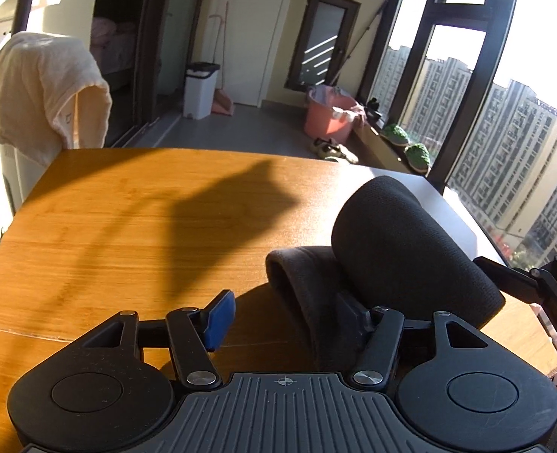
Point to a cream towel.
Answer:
[45, 91]

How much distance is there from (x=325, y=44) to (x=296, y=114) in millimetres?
722

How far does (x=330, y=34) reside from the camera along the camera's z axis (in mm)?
2030

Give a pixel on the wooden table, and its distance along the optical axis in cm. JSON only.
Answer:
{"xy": [113, 224], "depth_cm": 22.4}

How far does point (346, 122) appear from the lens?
6.180 feet

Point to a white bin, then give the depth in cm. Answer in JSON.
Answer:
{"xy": [200, 91], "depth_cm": 173.3}

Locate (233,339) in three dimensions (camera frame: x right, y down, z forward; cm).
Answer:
(-2.9, 7.3, 17.3)

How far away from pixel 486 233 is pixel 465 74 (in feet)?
2.927

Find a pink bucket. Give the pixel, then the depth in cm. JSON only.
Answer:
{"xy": [332, 117], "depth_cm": 183.4}

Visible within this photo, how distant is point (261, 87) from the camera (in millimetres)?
2272

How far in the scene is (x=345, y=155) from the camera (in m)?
1.720

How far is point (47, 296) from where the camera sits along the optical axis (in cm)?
15.1

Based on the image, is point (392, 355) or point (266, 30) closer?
point (392, 355)

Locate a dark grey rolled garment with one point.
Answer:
[408,242]

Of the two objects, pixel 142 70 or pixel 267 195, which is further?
pixel 142 70

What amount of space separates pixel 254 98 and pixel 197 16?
3.042 feet

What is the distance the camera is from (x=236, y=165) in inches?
13.78

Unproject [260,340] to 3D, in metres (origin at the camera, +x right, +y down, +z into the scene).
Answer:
(-0.012, 0.075, 0.176)

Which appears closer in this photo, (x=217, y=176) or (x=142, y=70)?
(x=217, y=176)

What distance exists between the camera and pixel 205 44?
6.336 ft

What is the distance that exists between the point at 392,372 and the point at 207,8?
2.555 m

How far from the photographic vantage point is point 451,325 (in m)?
0.082
